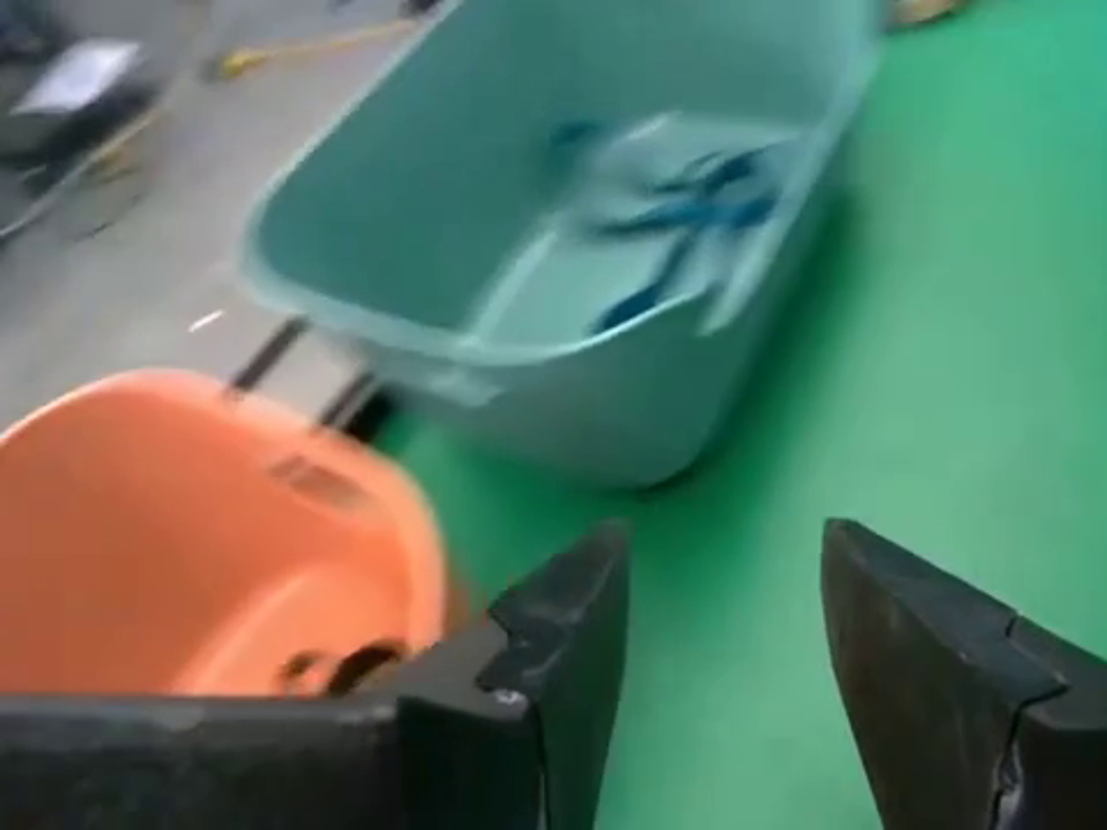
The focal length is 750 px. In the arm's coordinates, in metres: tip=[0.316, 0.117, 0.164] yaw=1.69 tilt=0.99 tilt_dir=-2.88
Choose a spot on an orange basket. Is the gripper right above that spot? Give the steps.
Orange basket: at (181, 549)
Spot straight below the gripper: (805, 781)
Offset right in the picture ≈ -0.231 m
Offset up in the picture ≈ 0.082 m
Picture right, in the arm's axes = (cos(yaw), sin(yaw)) = (cos(1.69), sin(1.69)) = (-0.119, 0.993)
Picture up, in the arm's axes = (-sin(yaw), cos(yaw)) = (-0.993, -0.119)
Move = offset right × picture right + offset up × picture up = -0.231 × (-0.119, 0.993) + 0.082 × (-0.993, -0.119) = (-0.054, -0.239) m
Target = tip + move = (0.316, 0.117) + (-0.054, -0.239) = (0.262, -0.122) m
Distance to move = √((-0.054)² + (-0.239)²) = 0.245 m
Lined up (within 0.02 m)? 0.245 ≥ 0.02, so no
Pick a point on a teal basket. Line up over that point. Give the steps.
Teal basket: at (540, 229)
Spot straight below the gripper: (805, 781)
Offset right in the picture ≈ -0.114 m
Offset up in the picture ≈ 0.285 m
Picture right, in the arm's axes = (cos(yaw), sin(yaw)) = (cos(1.69), sin(1.69)) = (-0.119, 0.993)
Picture up, in the arm's axes = (-sin(yaw), cos(yaw)) = (-0.993, -0.119)
Move = offset right × picture right + offset up × picture up = -0.114 × (-0.119, 0.993) + 0.285 × (-0.993, -0.119) = (-0.269, -0.147) m
Target = tip + move = (0.316, 0.117) + (-0.269, -0.147) = (0.047, -0.030) m
Distance to move = √((-0.269)² + (-0.147)²) = 0.307 m
Lined up already (within 0.02 m)? 0.307 ≥ 0.02, so no
